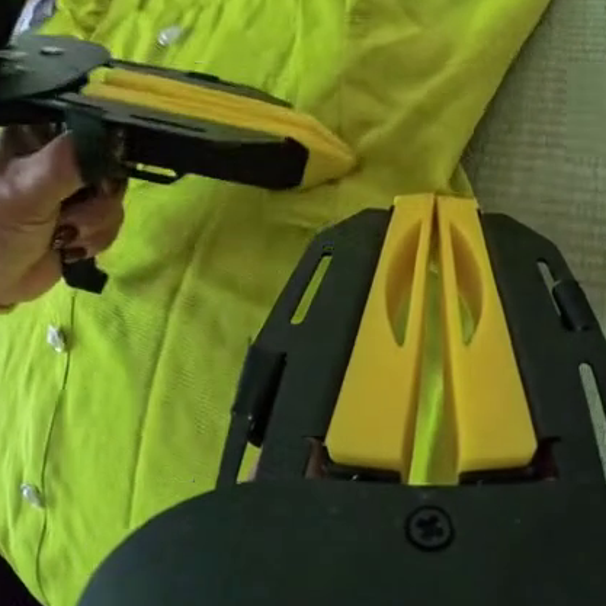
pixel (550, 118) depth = 17.4 centimeters.
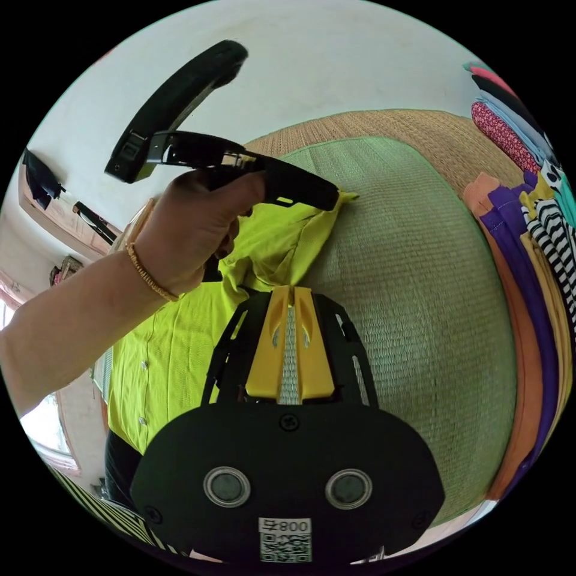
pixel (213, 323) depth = 24.9 centimeters.
